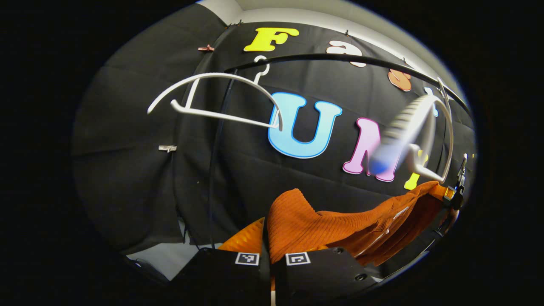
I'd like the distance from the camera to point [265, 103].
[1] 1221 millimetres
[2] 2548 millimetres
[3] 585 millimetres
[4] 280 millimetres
3
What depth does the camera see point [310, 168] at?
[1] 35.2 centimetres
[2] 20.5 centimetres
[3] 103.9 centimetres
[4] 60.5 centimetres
4
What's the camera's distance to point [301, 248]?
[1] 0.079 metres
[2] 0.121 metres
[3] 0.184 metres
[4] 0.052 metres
1
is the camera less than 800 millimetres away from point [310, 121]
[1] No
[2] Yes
2
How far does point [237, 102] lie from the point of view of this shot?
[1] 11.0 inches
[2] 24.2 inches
2
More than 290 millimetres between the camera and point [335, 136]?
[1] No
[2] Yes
2
